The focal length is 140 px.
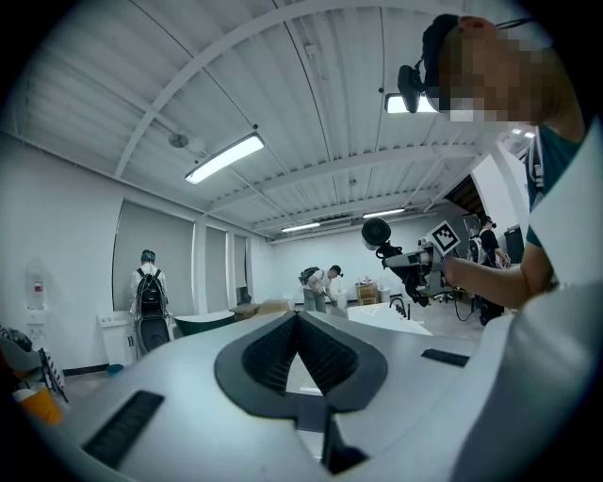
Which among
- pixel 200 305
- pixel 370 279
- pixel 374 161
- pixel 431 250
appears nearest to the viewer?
pixel 431 250

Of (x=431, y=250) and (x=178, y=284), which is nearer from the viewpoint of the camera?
(x=431, y=250)

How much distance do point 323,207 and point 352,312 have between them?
280.2 cm

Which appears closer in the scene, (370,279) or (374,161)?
(374,161)

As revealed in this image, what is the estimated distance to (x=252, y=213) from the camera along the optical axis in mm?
3752

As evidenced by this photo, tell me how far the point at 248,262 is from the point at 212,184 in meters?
2.854

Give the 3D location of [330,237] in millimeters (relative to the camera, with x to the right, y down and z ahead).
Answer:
(1090, -147, 5112)

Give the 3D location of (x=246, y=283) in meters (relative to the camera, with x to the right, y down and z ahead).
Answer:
(-1.749, 1.369, 4.338)

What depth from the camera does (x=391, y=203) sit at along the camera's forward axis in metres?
3.465

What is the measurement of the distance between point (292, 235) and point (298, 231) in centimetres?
28.0

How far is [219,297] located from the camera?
3198 mm

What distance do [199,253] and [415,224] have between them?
669.2cm

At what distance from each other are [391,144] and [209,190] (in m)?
3.303

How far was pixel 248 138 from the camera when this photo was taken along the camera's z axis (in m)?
1.171

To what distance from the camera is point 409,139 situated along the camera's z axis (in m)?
1.573

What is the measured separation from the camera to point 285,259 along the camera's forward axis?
5430 millimetres

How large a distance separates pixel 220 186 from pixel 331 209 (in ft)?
9.160

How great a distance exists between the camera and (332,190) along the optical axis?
10.145ft

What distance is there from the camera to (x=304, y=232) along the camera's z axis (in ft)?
17.025

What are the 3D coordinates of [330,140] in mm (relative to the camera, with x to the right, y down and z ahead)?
(411, -1396, 1693)

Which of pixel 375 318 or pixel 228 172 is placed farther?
pixel 228 172

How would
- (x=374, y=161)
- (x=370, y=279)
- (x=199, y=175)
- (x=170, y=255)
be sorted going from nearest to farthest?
1. (x=199, y=175)
2. (x=374, y=161)
3. (x=170, y=255)
4. (x=370, y=279)

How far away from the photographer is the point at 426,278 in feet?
0.899
